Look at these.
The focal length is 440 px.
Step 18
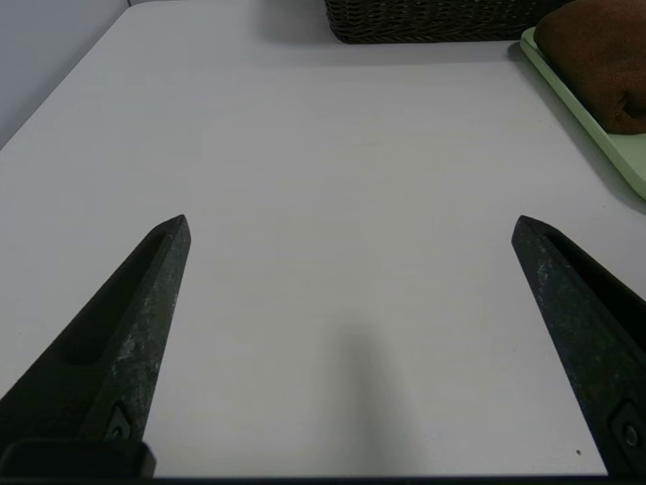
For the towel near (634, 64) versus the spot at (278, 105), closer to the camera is the towel near (634, 64).
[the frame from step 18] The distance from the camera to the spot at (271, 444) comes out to 176 millimetres.
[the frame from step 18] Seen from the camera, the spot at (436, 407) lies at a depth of 185 millimetres.
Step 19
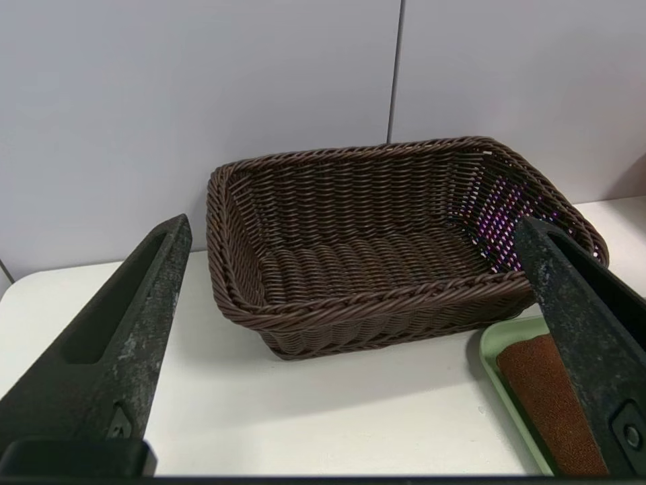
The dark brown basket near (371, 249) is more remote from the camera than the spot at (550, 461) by 165 millimetres.
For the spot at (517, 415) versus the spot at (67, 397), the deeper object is the spot at (517, 415).
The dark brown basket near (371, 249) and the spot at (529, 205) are 157 millimetres apart.
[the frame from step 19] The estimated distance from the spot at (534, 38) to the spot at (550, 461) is 354 millimetres.
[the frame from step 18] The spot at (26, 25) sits 368 millimetres from the camera.
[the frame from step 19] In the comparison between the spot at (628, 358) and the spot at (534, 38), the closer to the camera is the spot at (628, 358).
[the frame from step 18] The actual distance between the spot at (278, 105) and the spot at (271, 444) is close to 265 millimetres.
